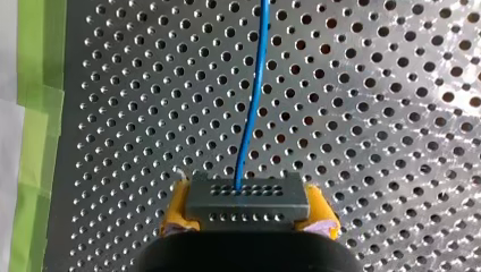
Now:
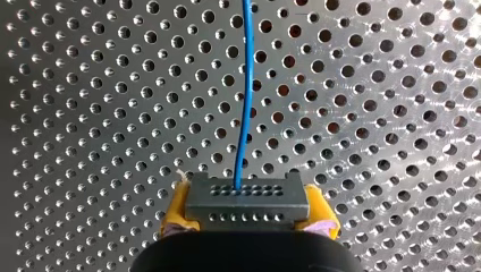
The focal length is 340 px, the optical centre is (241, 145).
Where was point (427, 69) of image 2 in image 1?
[415, 154]
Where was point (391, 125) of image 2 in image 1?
[387, 197]
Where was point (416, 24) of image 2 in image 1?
[406, 120]
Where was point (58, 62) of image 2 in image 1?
[118, 134]
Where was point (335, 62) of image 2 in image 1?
[340, 146]
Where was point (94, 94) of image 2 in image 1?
[145, 160]
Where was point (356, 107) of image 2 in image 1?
[358, 181]
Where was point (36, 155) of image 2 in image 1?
[93, 206]
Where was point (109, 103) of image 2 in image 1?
[157, 168]
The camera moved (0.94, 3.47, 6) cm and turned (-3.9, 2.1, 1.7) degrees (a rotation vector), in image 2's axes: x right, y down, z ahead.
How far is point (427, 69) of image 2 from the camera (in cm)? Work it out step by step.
Match in image 1: (415, 154)
Lens distortion: small
Without the rotation = (415, 154) rotated by (3.9, -2.1, -1.7) degrees = (400, 126)
Shift in y = 126 - 69 = 57 px
Pixels from centre = 126 - 145 = -19 px
Depth = (focal length * move down - pixels from centre * move ahead) / shift = (340 * 3.47 - (-19) * 6) / 57 = (1179.8 - (-114)) / 57 = 1293.8 / 57 = 22.7 cm
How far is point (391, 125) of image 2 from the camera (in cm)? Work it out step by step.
Match in image 1: (387, 197)
Lens distortion: small
Without the rotation = (387, 197) rotated by (3.9, -2.1, -1.7) degrees = (373, 169)
Shift in y = 169 - 125 = 44 px
Pixels from centre = 169 - 145 = 24 px
Depth = (focal length * move down - pixels from centre * move ahead) / shift = (340 * 3.47 - 24 * 6) / 44 = (1179.8 - 144) / 44 = 1035.8 / 44 = 23.5 cm
